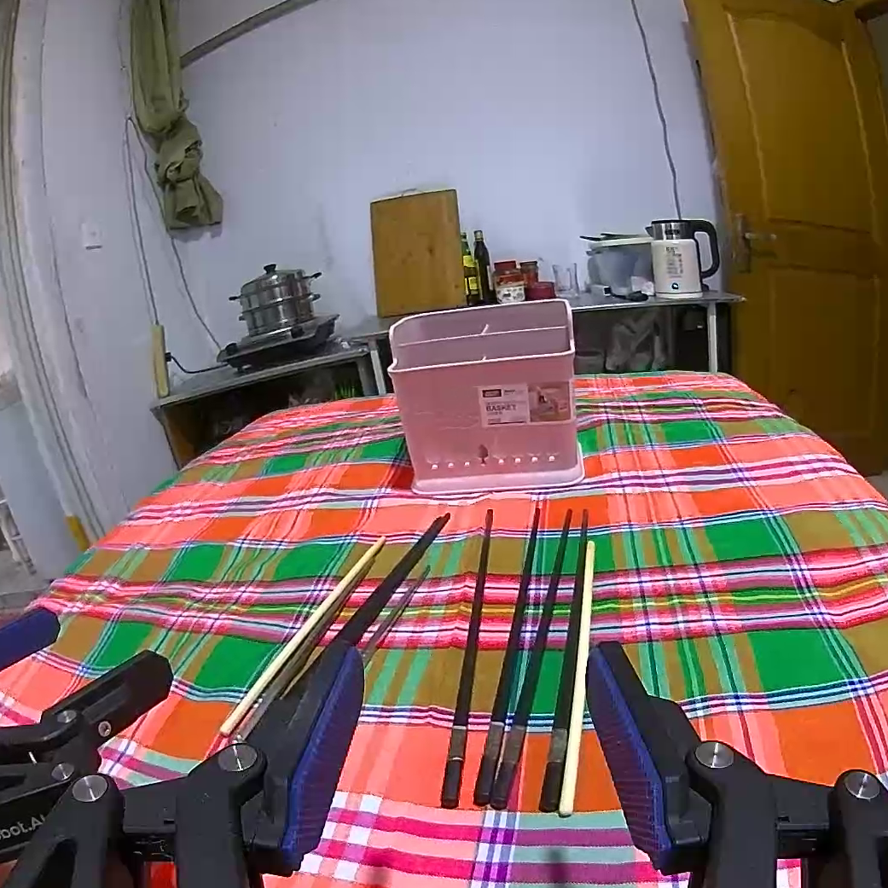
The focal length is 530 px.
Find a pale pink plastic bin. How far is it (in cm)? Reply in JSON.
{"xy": [481, 380], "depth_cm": 39.1}
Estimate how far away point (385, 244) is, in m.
1.652
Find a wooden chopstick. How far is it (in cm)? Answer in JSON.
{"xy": [552, 780], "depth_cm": 19.1}
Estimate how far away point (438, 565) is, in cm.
34.9
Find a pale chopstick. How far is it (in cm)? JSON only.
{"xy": [353, 576], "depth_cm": 34.5}
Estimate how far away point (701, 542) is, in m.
0.315
